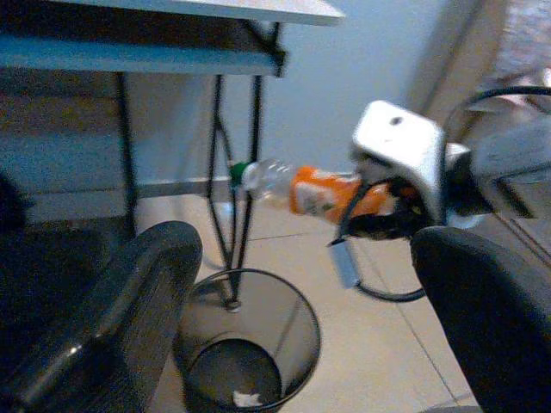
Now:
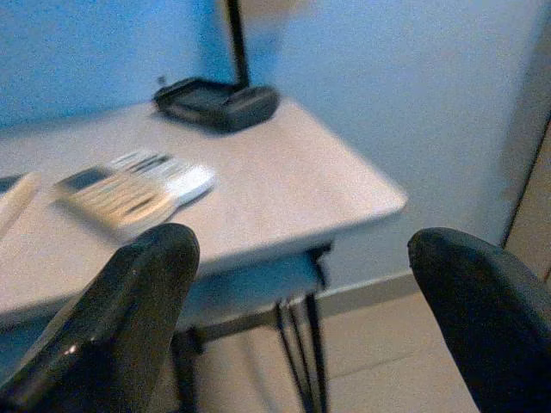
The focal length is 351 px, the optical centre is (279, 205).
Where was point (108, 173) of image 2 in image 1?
out of view
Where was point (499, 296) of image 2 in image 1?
on the gripper
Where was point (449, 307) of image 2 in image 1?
on the gripper
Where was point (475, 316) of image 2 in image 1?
on the gripper
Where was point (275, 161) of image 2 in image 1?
out of view
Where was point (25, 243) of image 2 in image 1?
out of view
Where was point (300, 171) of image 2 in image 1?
out of view
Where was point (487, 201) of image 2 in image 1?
hidden
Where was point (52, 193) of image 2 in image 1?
out of view
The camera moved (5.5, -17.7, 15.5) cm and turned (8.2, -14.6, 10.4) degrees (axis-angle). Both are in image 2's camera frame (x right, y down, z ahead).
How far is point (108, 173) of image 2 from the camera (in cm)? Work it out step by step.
Same point in image 1: out of view, so can't triangulate
Estimated depth ~ 30.5 cm
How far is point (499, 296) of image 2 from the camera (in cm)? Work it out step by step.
Same point in image 1: it moves with the camera, so can't triangulate
Estimated depth ~ 6.6 cm
